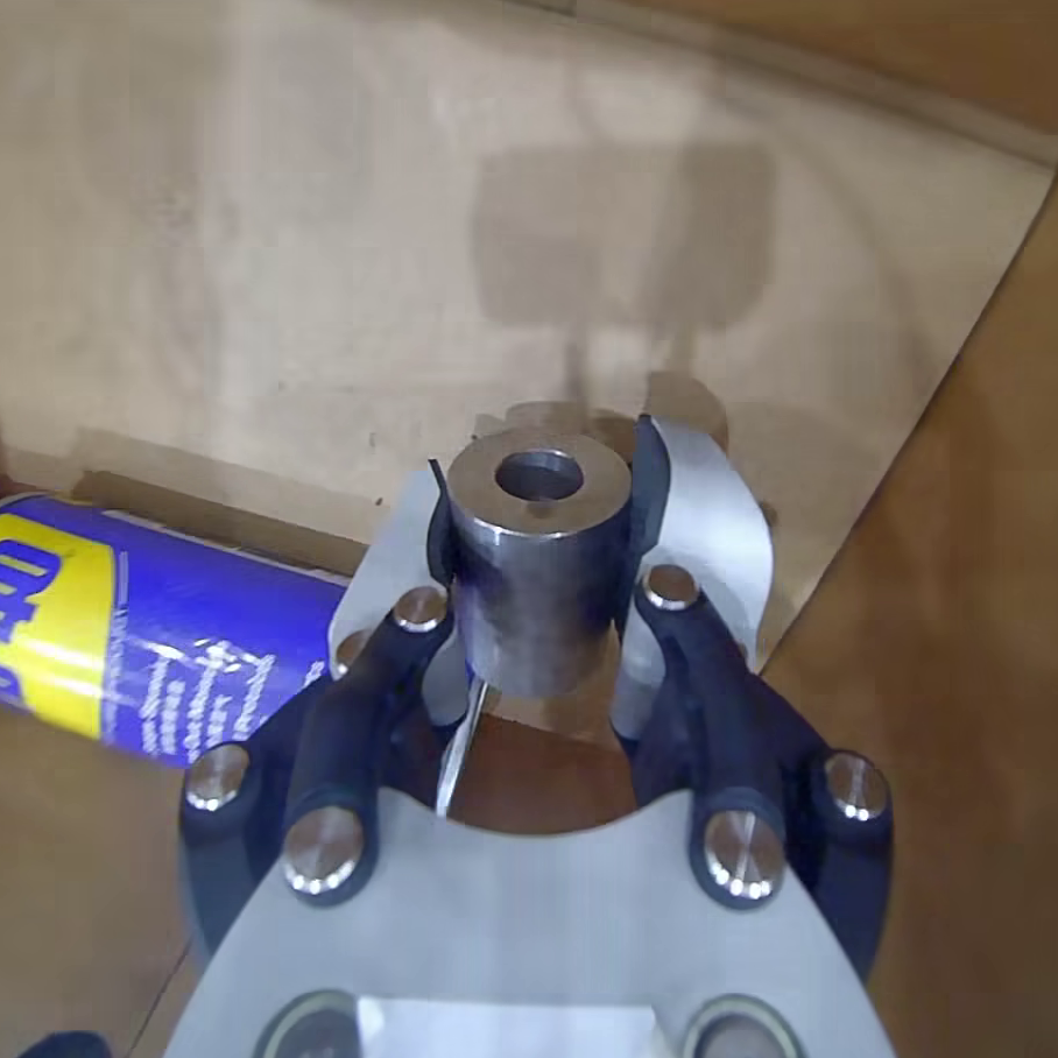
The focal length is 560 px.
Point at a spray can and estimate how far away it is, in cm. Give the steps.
Location: (139, 636)
Opposite edges: (68, 728), (132, 516)
Apparent size = sqrt((132 - 68)^2 + (728 - 516)^2) = 221 px
Physical size ≈ 5.9 cm
Distance = focal length * physical size / apparent size = 560 * 5.9 / 221 = 15.0 cm
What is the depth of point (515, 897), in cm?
5.6
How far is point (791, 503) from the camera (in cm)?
15.7
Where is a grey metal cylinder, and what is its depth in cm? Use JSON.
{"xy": [527, 559], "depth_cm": 10.3}
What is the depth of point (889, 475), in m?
0.149
